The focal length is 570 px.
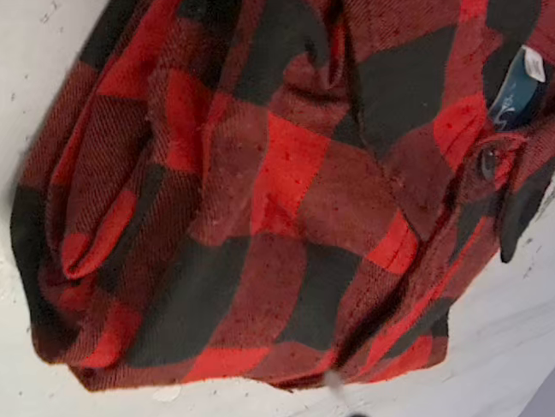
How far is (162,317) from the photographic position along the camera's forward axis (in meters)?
0.151

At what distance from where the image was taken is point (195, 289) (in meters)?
0.154

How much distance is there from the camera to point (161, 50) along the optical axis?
0.152m

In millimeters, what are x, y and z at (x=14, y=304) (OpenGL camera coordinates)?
(-86, -31, -182)

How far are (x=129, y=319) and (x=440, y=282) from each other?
0.147 metres

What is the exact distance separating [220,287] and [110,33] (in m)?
0.073

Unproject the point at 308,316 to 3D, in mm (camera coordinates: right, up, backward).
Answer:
(8, -33, -214)

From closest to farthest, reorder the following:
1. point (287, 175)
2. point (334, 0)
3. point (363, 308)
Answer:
point (334, 0), point (287, 175), point (363, 308)

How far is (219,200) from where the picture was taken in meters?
0.145

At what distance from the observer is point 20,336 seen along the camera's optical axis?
191 mm

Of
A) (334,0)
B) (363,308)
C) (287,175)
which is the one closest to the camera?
(334,0)

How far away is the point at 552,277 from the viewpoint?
61.4 cm

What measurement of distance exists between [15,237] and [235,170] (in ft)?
0.221

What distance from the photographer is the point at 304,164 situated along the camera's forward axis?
0.196 m

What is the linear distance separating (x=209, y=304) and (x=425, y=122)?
0.097m

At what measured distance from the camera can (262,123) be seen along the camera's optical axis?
6.01 inches

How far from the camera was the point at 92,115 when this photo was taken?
15.5 cm

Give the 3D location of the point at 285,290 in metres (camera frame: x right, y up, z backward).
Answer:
(0.000, -0.024, -0.201)

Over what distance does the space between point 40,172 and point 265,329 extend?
87mm

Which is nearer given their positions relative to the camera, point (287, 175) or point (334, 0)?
point (334, 0)
